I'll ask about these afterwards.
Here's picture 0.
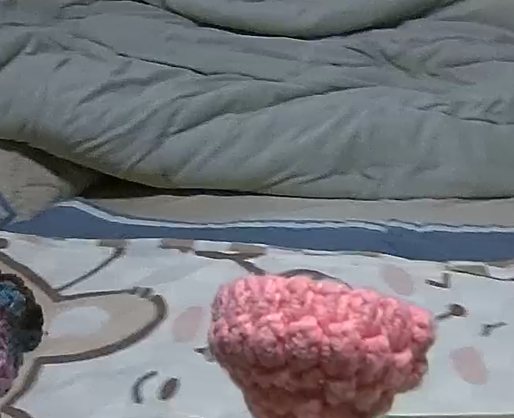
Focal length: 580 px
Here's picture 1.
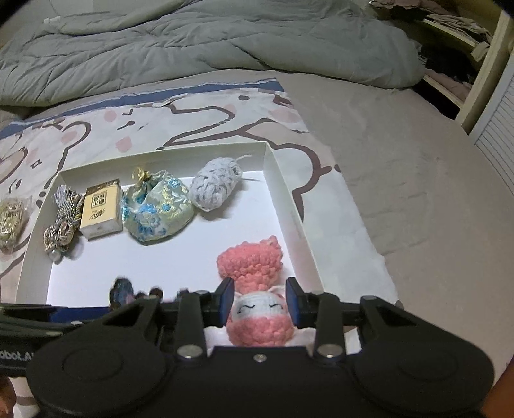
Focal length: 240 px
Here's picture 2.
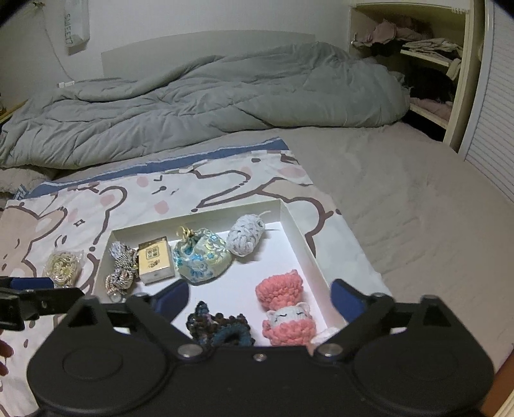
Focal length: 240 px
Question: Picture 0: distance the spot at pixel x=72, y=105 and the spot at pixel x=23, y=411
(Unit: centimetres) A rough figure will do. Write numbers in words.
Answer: forty-six centimetres

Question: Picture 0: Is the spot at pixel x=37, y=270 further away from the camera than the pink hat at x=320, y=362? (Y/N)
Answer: Y

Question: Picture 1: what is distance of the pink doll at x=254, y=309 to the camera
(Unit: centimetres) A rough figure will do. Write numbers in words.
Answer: eighteen centimetres

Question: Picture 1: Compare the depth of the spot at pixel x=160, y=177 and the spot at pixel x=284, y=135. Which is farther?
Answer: the spot at pixel x=284, y=135

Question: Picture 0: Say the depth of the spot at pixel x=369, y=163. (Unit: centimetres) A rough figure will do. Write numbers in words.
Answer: seventy-seven centimetres

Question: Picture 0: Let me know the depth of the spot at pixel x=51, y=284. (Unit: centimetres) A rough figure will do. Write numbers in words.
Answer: sixty-two centimetres

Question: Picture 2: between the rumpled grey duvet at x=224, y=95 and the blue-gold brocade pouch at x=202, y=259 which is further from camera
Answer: the rumpled grey duvet

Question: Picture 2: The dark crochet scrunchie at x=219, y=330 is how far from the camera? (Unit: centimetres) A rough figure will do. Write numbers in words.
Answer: twenty-two centimetres

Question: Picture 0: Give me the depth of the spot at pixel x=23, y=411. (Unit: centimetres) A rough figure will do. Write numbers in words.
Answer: forty-five centimetres

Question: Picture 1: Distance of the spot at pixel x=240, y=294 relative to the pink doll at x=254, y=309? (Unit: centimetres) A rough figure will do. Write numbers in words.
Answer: four centimetres

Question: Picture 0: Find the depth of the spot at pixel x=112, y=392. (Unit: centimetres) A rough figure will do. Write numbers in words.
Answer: forty-seven centimetres

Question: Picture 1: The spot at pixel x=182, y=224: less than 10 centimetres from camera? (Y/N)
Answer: N

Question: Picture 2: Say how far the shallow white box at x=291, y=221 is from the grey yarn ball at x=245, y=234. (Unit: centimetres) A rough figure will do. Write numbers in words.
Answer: eight centimetres

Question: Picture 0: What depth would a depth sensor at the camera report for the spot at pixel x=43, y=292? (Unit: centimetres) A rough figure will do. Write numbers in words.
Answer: sixty-one centimetres

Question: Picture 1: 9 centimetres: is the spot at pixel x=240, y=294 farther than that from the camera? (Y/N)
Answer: Y

